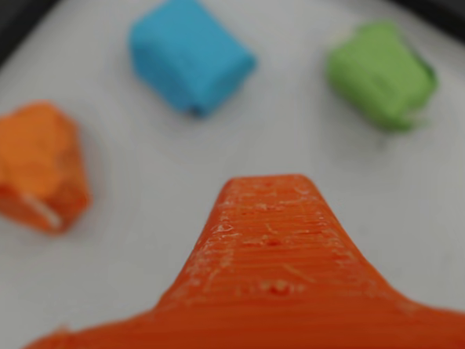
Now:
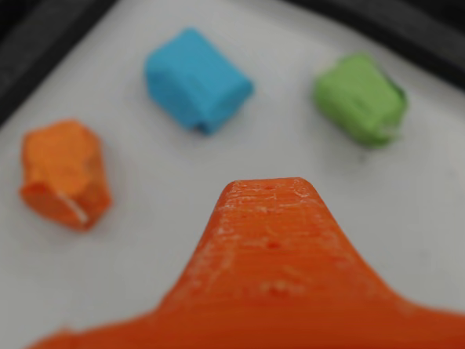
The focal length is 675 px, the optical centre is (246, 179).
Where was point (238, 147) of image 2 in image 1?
[238, 133]
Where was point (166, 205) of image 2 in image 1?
[155, 203]
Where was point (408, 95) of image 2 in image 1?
[439, 73]
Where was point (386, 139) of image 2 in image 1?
[411, 125]
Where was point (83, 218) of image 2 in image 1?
[55, 222]
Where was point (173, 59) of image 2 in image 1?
[162, 30]
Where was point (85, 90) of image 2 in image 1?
[61, 65]
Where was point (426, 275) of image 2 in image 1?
[455, 285]
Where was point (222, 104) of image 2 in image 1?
[219, 85]
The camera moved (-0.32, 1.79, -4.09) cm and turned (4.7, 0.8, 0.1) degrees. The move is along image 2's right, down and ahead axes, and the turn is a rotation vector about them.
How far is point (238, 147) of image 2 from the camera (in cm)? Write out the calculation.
In image 1: (238, 133)
Lens distortion: small
With the camera's turn undone = (238, 133) rotated by (-4.7, -0.8, -0.1) degrees = (229, 188)
Parallax in y = 188 − 147 = 41 px
Pixels from centre = 188 − 179 = 9 px
Depth = (focal length × move down − pixels from centre × move ahead) ÷ parallax = (675 × 1.79 − 9 × (-4.09)) ÷ 41 = (1208.25 − (-36.81)) ÷ 41 = 1245.06 ÷ 41 = 30.4 cm
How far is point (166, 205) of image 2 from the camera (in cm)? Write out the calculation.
In image 1: (155, 203)
Lens distortion: small
With the camera's turn undone = (155, 203) rotated by (-4.7, -0.8, -0.1) degrees = (145, 259)
Parallax in y = 259 − 205 = 54 px
Pixels from centre = 259 − 179 = 80 px
Depth = (focal length × move down − pixels from centre × move ahead) ÷ parallax = (675 × 1.79 − 80 × (-4.09)) ÷ 54 = (1208.25 − (-327.2)) ÷ 54 = 1535.45 ÷ 54 = 28.4 cm
